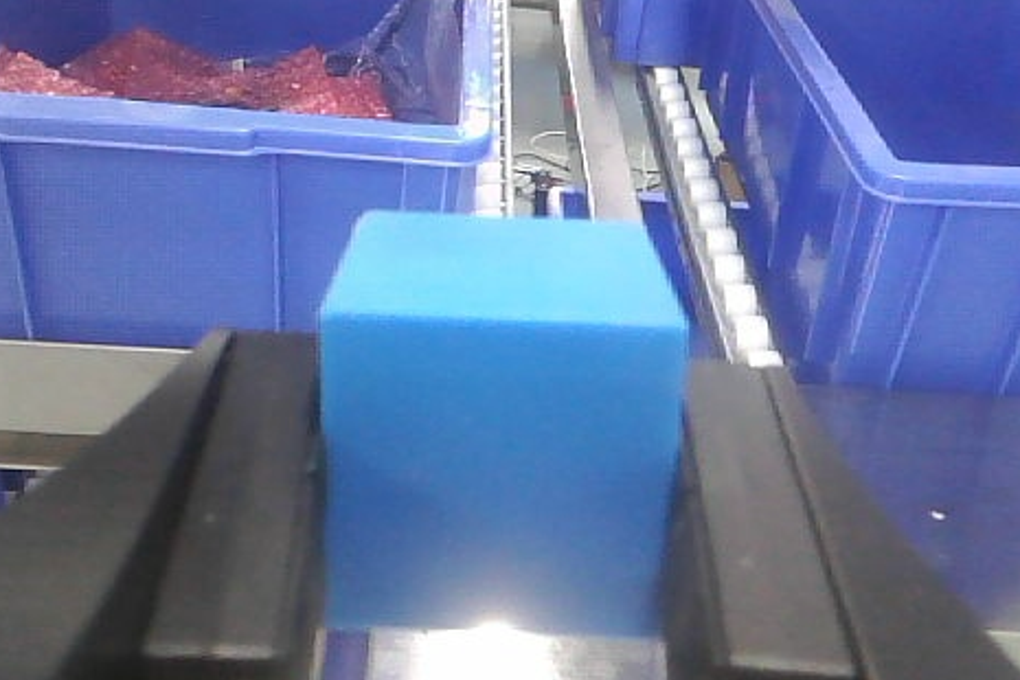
**Would a 1.6 cm slot accommodate the plain matte bright blue block @ x=501, y=442 widthwise?**
No

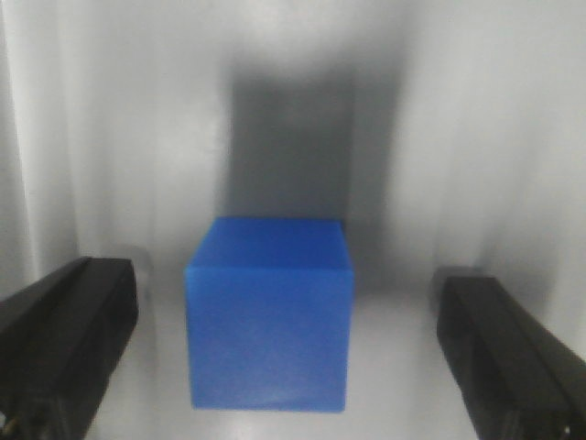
**Would a 2 cm slot accommodate the blue block @ x=270, y=313 widthwise?**
No

